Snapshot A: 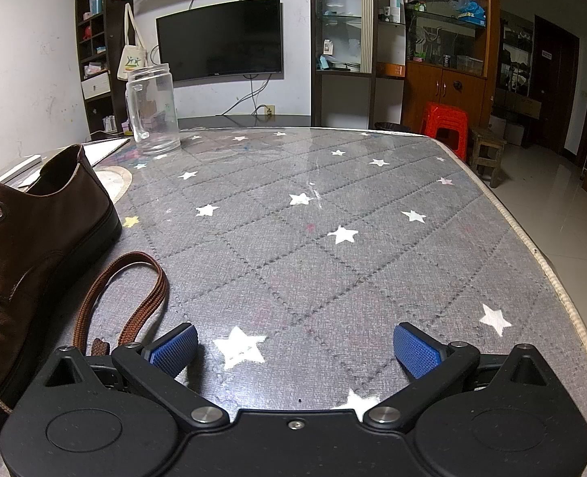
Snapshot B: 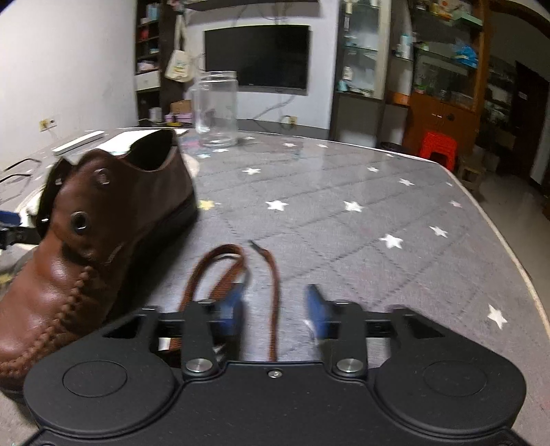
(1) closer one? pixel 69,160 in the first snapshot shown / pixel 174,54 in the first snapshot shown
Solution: That's pixel 69,160 in the first snapshot shown.
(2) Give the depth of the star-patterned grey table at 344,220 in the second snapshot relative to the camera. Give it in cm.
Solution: Around 25.7 centimetres.
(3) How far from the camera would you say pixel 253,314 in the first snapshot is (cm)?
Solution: 16.8 centimetres.
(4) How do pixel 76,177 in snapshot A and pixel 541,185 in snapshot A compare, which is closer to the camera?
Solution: Going with pixel 76,177 in snapshot A.
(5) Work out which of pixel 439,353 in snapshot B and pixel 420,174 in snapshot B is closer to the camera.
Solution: Pixel 439,353 in snapshot B is closer to the camera.
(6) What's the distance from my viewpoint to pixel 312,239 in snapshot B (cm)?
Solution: It's 22.8 centimetres away.
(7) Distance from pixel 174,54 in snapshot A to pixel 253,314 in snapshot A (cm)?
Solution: It's about 255.6 centimetres.
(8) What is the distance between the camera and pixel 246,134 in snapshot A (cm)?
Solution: Approximately 47.9 centimetres.
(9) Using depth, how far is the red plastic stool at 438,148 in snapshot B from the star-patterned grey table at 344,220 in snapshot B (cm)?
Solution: ~199.9 centimetres
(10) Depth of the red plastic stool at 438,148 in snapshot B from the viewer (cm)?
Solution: Looks like 168.1 centimetres.
